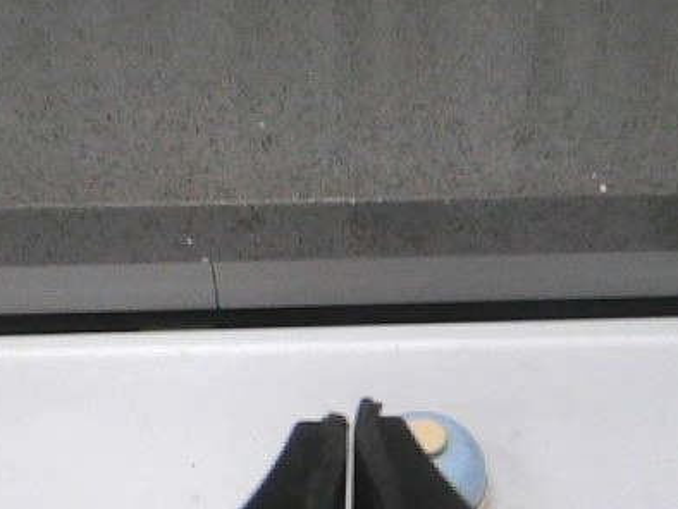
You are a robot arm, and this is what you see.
how much further back is point (568, 16) compared to point (214, 174)
Use inches.
Answer: 6.0 inches.
what is distance of point (303, 160) to the camera
Use inches.
Answer: 18.2 inches.
Is it point (654, 267) or point (2, 484) that's closer to the camera?
Answer: Point (2, 484).
depth from camera for point (503, 418)
Use inches.
Answer: 17.3 inches.
Please determine how far apart point (503, 418) and point (541, 104) are. Use inches.
Answer: 7.5 inches.
How far does point (541, 104) lie from the point of view of this shot (inches)?
Answer: 19.9 inches.
